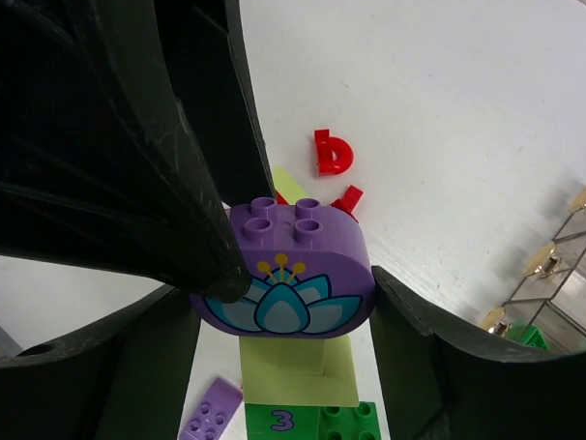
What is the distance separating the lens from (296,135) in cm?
41.6

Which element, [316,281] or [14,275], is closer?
[316,281]

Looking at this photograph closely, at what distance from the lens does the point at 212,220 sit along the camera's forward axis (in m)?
0.097

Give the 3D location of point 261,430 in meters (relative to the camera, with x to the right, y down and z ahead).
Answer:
(-0.014, 0.091, 0.163)

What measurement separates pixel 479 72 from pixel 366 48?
130 millimetres

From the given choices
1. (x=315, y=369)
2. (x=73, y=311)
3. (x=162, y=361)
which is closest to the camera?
(x=162, y=361)

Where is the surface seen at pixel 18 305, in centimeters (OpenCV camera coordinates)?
(-27.2, 8.4, 37.7)

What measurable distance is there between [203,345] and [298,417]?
230 mm

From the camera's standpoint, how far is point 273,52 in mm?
440

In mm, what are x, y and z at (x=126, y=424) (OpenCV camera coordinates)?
(-35, 43, 80)

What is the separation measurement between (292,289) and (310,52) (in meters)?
0.380

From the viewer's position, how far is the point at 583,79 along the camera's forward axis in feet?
1.404

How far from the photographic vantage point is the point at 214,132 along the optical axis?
0.423 feet

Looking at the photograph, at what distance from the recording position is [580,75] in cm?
42.9

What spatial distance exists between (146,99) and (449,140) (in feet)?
1.320

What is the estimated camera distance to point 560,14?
44.8 centimetres

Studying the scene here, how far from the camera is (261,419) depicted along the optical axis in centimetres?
15.8

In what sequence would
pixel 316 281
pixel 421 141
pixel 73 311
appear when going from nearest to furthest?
pixel 316 281
pixel 73 311
pixel 421 141

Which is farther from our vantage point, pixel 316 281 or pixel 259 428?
pixel 259 428

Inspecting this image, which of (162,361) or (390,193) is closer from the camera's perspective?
(162,361)

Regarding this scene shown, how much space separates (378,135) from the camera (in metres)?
0.415

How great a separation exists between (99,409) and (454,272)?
1.208ft

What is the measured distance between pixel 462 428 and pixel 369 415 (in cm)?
13.2
